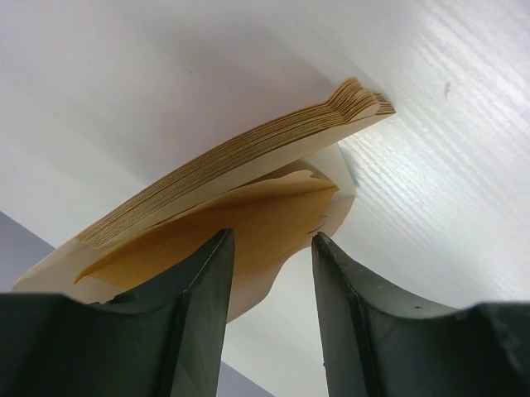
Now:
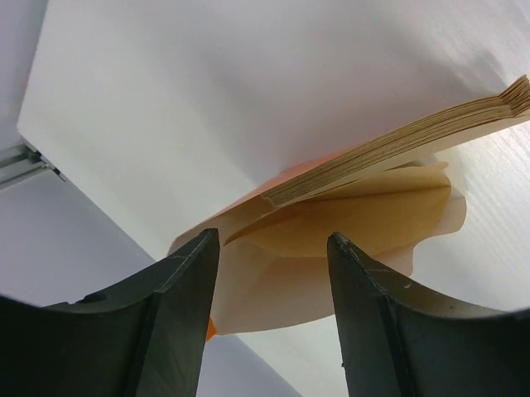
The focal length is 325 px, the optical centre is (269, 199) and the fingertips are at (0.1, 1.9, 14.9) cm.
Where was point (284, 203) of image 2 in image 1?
[106, 243]
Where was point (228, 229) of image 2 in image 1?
[74, 268]
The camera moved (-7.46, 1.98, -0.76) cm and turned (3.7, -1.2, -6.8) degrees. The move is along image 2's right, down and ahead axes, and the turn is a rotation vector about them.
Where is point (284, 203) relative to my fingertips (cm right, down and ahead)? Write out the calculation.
In image 1: (106, 243)
Lens distortion: small
Corrected for the turn = (106, 243) rotated by (-3.7, 1.2, 6.8) degrees = (108, 245)
Shift in x = 108 - 284 = -176 px
Pixels from centre = 108 - 269 = -161 px
Depth = (focal length * move right - pixels from centre * move ahead) / shift = (325 * (-7.46) - (-161) * (-0.76)) / (-176) = (-2424.5 - 122.36) / (-176) = -2546.86 / (-176) = 14.5 cm
Right of the camera = (x - centre x) * depth / focal length = (284 - 269) * 14.5 / 325 = 0.7 cm
Down from the camera = (y - centre y) * depth / focal length = (203 - 199) * 14.5 / 325 = 0.2 cm
From the fingertips = (right, down, depth) - fingertips = (0.7, 0.2, 14.5) - (0.1, 1.9, 14.9) = (0.6, -1.7, -0.4) cm
Would the fingertips close on that exact spot? maybe
